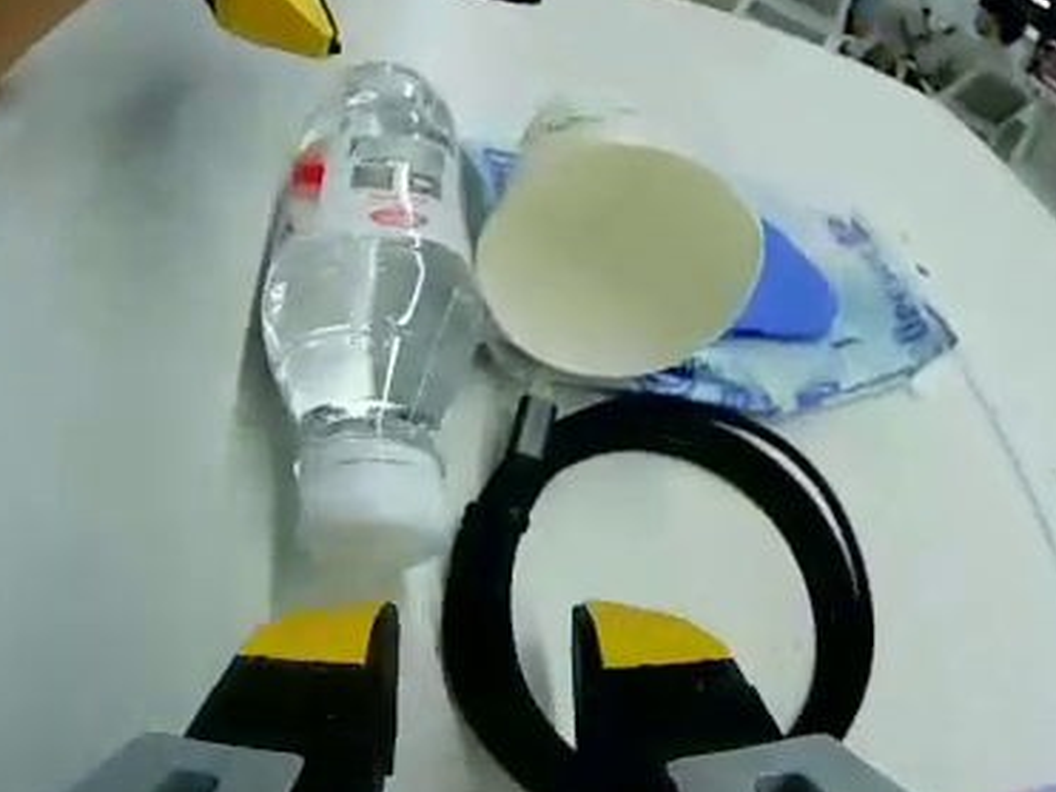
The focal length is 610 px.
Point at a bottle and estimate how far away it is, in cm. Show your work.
Pixel: (371, 306)
Edges: (263, 316), (482, 316)
Size in pixels = 482 - 263 = 219 px
Physical size: about 5.5 cm
Depth = focal length * physical size / size in pixels = 610 * 5.5 / 219 = 15.3 cm
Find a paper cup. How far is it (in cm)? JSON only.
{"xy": [619, 254], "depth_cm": 15.1}
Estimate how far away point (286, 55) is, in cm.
33.7
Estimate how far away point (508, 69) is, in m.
0.370
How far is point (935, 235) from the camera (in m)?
0.366
